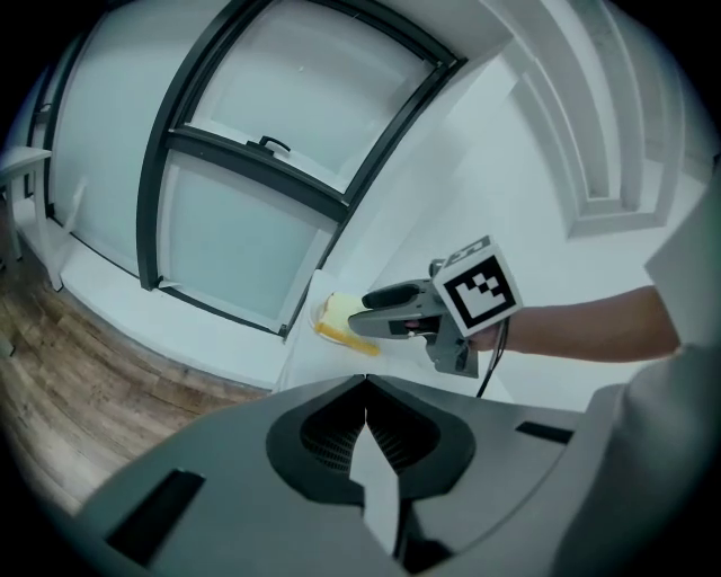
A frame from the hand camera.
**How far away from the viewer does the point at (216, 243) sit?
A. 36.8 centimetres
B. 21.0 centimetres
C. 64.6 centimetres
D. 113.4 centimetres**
C

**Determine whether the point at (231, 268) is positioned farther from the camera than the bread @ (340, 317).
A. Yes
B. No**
A

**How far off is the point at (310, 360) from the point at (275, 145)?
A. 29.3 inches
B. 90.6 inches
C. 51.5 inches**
A

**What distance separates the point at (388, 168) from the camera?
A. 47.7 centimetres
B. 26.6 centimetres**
A

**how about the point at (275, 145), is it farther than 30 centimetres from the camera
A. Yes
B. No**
A

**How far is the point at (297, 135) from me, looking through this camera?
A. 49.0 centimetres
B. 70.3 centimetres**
A

